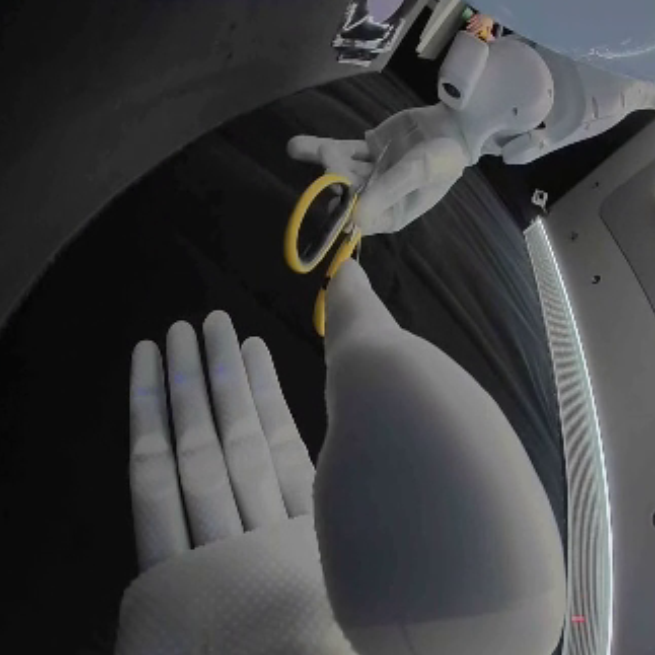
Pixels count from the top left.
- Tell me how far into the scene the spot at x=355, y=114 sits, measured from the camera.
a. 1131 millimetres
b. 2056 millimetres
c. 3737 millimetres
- a
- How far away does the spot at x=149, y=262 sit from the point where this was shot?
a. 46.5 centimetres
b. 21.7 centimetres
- a
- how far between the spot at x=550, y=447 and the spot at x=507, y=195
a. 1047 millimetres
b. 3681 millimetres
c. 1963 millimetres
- c
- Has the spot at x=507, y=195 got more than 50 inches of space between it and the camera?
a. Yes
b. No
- a
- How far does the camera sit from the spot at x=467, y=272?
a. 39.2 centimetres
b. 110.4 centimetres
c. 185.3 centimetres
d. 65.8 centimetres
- b
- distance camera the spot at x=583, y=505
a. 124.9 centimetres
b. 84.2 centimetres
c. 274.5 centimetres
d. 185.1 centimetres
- b
